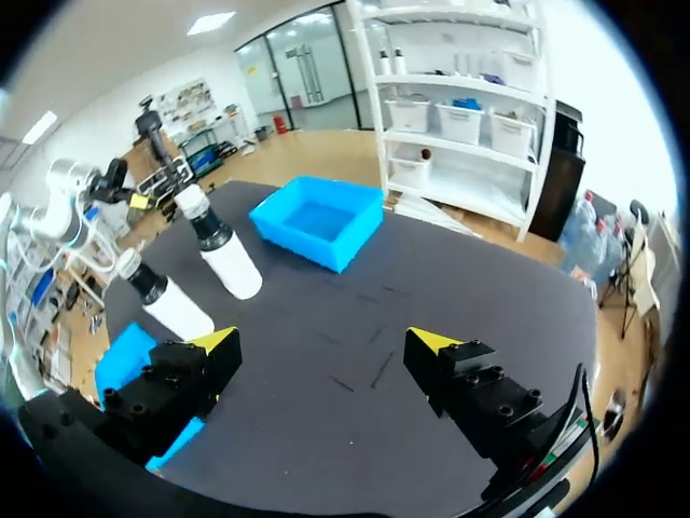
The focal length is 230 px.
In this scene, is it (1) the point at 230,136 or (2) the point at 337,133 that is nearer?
(2) the point at 337,133

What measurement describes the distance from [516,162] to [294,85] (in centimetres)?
398.9

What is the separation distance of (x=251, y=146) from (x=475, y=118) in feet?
12.864

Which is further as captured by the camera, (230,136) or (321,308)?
(230,136)

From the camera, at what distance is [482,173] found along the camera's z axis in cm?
145.5

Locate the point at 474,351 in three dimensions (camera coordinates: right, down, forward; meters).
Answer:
(0.053, 0.036, 0.067)

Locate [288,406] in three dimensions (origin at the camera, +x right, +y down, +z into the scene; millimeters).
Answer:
(-58, 201, 246)

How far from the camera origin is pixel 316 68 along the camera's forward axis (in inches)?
115.77

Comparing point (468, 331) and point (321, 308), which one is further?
point (321, 308)

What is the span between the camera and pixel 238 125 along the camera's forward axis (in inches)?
157.53

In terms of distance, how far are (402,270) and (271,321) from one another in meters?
0.231

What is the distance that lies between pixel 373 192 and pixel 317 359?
0.318m

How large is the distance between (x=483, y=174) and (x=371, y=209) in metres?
1.646

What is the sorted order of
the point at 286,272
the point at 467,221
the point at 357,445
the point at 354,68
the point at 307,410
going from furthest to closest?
the point at 354,68
the point at 467,221
the point at 286,272
the point at 307,410
the point at 357,445

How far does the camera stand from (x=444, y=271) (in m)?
0.348

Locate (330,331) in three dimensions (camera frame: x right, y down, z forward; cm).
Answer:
(-0.3, 11.5, 31.9)

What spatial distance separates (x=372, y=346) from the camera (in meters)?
0.289

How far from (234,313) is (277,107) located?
4.795 m

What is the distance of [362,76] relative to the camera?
267.5cm

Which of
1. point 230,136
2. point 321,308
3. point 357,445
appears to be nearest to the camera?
point 357,445

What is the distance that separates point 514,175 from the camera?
49.63 inches

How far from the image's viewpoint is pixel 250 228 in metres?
0.549

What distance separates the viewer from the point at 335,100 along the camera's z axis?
3.274 m
